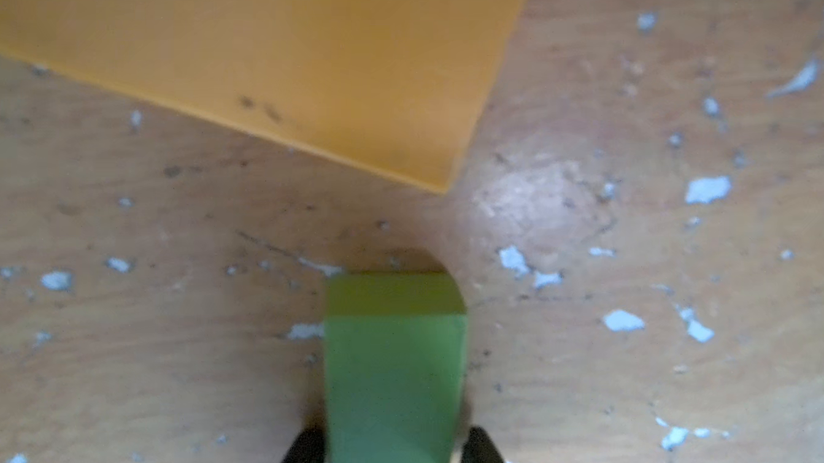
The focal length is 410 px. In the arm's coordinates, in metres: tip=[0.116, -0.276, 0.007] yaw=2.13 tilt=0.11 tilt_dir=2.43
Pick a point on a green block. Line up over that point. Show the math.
Green block: pixel (393, 354)
Where the gripper would land: (384, 449)
Offset right in the picture ≈ 0.001 m
Offset up in the picture ≈ 0.035 m
Picture right, in the arm's axes = (cos(yaw), sin(yaw)) = (cos(2.13), sin(2.13)) = (-0.531, 0.848)
Picture up, in the arm's axes = (-sin(yaw), cos(yaw)) = (-0.848, -0.531)
Move = offset right × picture right + offset up × picture up = 0.001 × (-0.531, 0.848) + 0.035 × (-0.848, -0.531) = (-0.030, -0.018) m
New position = tip + move = (0.116, -0.276) + (-0.030, -0.018) = (0.086, -0.294) m
Length of the move = √((-0.030)² + (-0.018)²) = 0.035 m
Lined up to begin with (within 0.02 m)? 0.035 ≥ 0.02, so no
